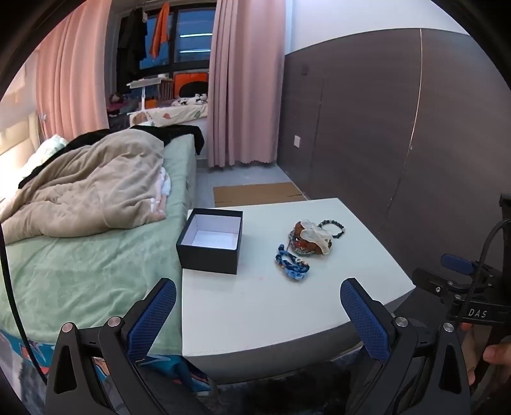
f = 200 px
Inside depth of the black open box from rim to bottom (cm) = 6
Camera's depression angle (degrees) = 32
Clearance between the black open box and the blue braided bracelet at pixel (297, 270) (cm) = 7
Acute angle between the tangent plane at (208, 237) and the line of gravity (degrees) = 87
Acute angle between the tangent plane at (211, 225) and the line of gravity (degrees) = 2
